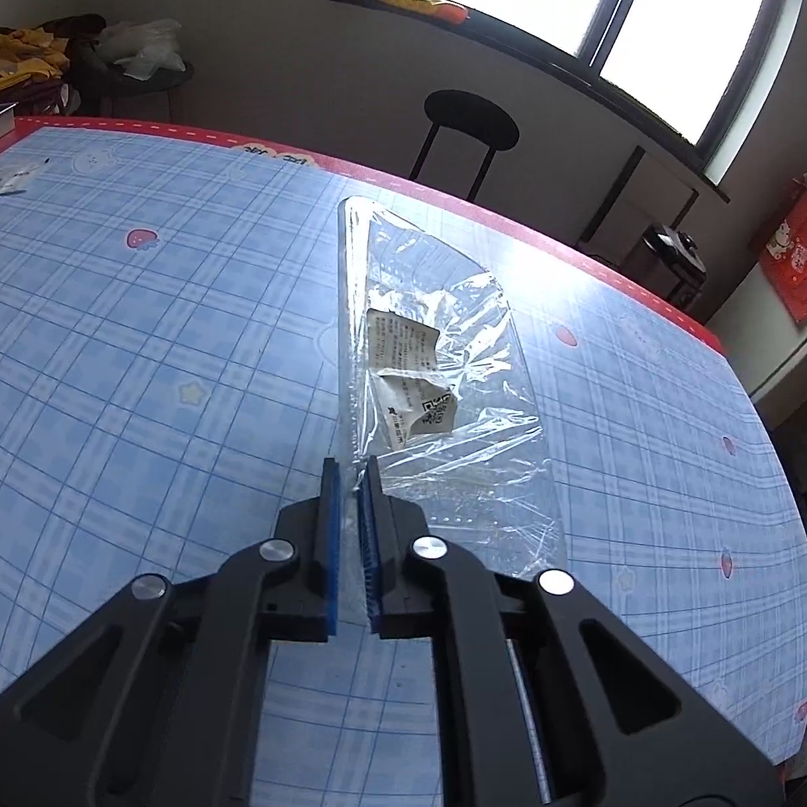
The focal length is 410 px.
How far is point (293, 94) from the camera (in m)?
0.93
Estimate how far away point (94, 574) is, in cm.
13.6
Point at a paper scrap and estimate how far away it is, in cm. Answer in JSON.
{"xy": [418, 402], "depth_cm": 15.2}
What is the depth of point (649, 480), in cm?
24.2
